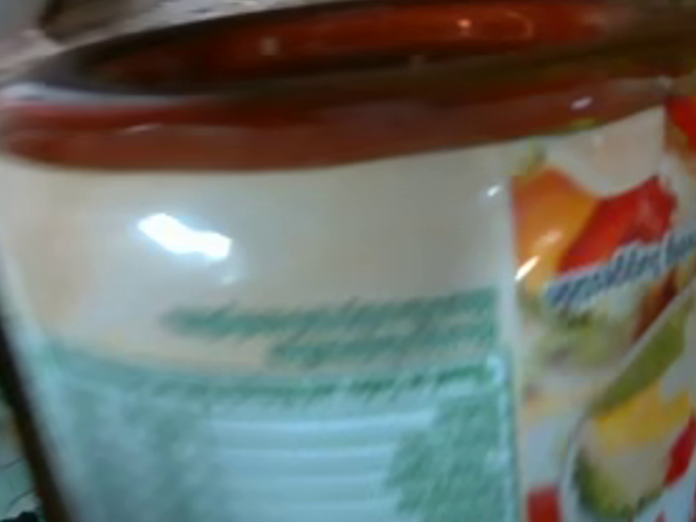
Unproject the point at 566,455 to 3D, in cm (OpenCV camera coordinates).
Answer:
(1.5, 1.3, 5.3)

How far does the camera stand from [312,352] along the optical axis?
0.164 ft

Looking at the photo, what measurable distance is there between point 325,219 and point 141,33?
79 millimetres

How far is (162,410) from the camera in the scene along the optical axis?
2.16 inches

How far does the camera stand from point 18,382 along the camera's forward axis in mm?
154

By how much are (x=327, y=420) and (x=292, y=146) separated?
1.7 centimetres

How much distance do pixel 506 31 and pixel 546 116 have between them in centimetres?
4.9

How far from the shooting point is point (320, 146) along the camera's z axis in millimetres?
48

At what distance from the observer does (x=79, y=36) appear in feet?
0.40

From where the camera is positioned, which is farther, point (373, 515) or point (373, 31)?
point (373, 31)

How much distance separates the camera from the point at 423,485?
53 mm

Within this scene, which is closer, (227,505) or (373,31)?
(227,505)

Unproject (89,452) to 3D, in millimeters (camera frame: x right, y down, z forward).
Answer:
(-18, 14, 61)

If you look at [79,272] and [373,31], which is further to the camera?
[373,31]

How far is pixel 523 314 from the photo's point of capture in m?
0.05

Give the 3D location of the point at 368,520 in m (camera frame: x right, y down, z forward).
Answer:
(0.001, 0.017, 0.054)

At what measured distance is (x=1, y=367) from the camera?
15.4 cm

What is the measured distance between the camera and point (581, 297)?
4.9cm

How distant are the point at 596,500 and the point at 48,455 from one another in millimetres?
130

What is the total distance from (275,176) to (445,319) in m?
0.01

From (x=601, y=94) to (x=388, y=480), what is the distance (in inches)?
1.10
